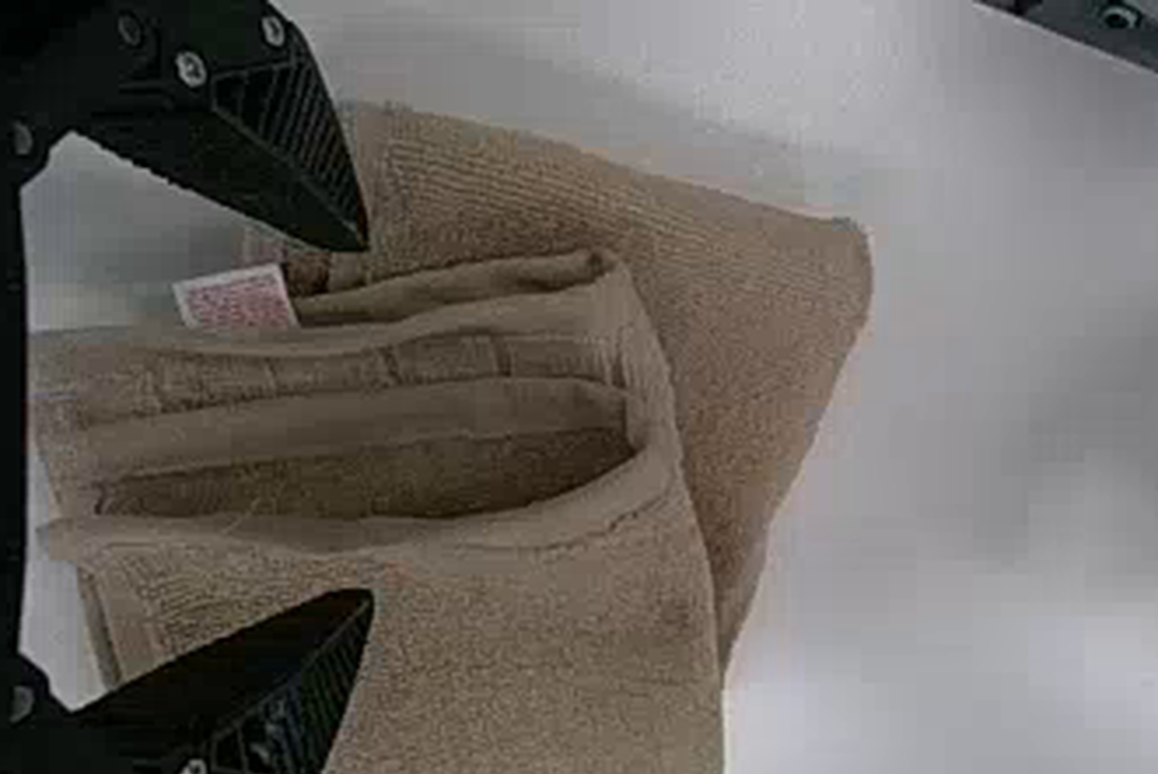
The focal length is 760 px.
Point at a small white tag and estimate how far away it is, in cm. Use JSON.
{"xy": [236, 299], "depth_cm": 19.5}
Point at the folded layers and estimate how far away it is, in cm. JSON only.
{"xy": [488, 436], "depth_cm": 22.1}
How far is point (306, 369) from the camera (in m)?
0.20
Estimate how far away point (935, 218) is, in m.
0.29
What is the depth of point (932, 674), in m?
0.35
